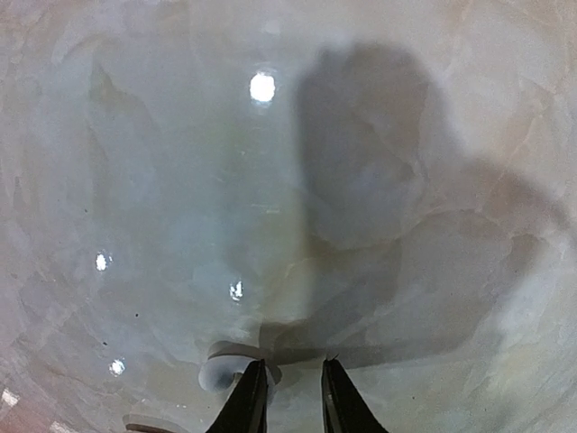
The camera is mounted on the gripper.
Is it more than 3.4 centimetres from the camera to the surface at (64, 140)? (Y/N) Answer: Y.
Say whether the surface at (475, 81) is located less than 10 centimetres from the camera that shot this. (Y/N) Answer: Y.
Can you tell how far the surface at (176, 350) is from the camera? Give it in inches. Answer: Approx. 4.0 inches.
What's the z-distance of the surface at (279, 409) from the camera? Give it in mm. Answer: Approx. 108 millimetres.
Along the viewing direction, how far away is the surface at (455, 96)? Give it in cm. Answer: Approx. 6.8 centimetres.
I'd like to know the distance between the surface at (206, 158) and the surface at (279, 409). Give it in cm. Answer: Approx. 10.1 centimetres.
